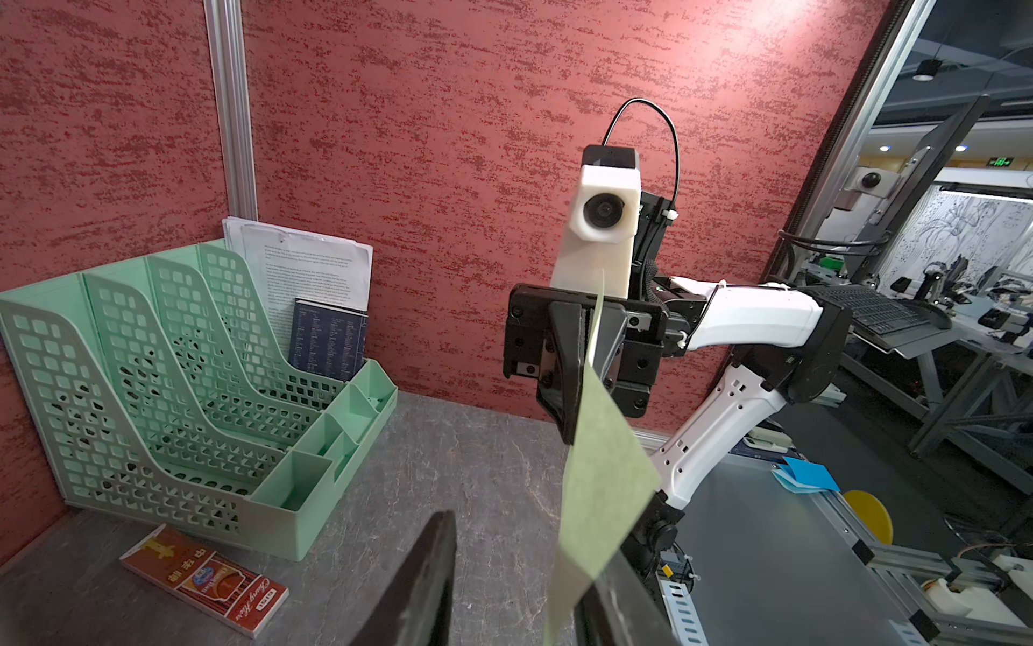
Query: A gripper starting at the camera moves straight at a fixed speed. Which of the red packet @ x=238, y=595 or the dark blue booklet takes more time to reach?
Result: the dark blue booklet
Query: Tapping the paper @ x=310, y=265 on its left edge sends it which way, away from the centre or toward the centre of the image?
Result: toward the centre
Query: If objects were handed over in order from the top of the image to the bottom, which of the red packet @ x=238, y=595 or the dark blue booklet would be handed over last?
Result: the red packet
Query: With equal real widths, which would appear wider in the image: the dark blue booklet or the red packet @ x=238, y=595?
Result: the red packet
